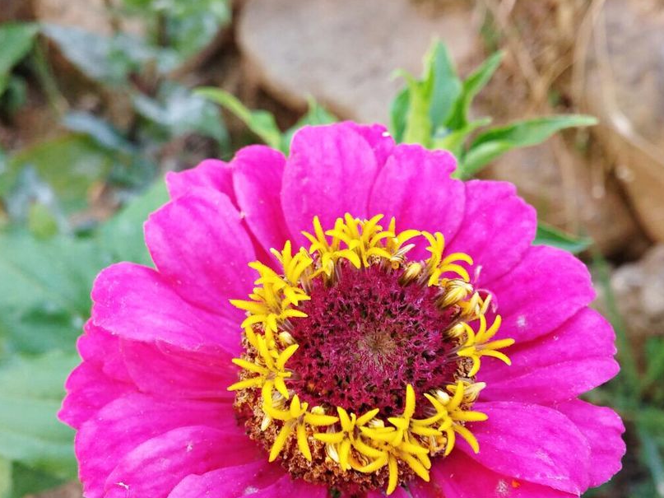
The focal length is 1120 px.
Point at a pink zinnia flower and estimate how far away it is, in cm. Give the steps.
Pixel: (344, 393)
Edge pixels: (87, 334), (618, 461)
Size in pixels = √((618 − 87)² + (461 − 334)²) = 546 px
Real size ≈ 7.3 cm
Depth = focal length × real size ÷ size in pixels = 1120 × 7.3 ÷ 546 = 15.0 cm
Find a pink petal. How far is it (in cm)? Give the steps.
Pixel: (140, 429)
Edge pixels: (76, 450), (232, 410)
Size in pixels = √((232 − 76)² + (450 − 410)²) = 161 px
Real size ≈ 2.1 cm
Depth = focal length × real size ÷ size in pixels = 1120 × 2.1 ÷ 161 = 14.6 cm
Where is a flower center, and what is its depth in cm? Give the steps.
Pixel: (363, 356)
Edge pixels: (312, 480), (413, 231)
Size in pixels = √((413 − 312)² + (480 − 231)²) = 269 px
Real size ≈ 3.7 cm
Depth = focal length × real size ÷ size in pixels = 1120 × 3.7 ÷ 269 = 15.4 cm
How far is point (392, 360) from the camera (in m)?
0.153
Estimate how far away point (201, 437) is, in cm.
14.7
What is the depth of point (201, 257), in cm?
15.4
